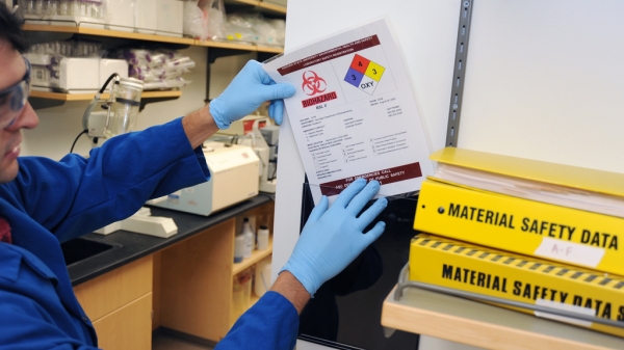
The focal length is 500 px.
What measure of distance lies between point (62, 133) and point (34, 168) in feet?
4.87

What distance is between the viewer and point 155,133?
1.15 meters

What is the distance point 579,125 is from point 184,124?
82 cm

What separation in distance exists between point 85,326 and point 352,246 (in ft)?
1.93

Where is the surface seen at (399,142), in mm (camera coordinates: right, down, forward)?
(162, -59, 912)

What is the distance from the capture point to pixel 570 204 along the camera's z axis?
2.16ft

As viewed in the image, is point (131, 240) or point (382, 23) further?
point (131, 240)

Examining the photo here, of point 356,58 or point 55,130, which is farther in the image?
point 55,130

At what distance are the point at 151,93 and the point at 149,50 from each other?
233mm

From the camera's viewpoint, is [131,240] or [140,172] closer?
[140,172]

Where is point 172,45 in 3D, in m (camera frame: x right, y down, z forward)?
(-0.79, -0.74, 2.80)

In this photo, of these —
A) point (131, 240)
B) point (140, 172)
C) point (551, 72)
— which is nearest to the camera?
point (551, 72)

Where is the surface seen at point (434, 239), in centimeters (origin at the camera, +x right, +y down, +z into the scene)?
(18, 10, 75)

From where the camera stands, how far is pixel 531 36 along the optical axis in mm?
839

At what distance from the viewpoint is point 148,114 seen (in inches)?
116

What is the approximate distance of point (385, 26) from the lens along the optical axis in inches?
34.1

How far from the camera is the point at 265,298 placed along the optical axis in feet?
2.96

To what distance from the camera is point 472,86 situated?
0.89 metres

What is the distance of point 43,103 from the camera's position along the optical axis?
2.19 m

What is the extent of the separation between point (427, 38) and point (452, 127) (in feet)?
0.55

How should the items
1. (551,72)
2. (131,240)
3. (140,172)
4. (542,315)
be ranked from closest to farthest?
(542,315)
(551,72)
(140,172)
(131,240)

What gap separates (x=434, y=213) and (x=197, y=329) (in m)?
2.47

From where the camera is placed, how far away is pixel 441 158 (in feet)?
2.44
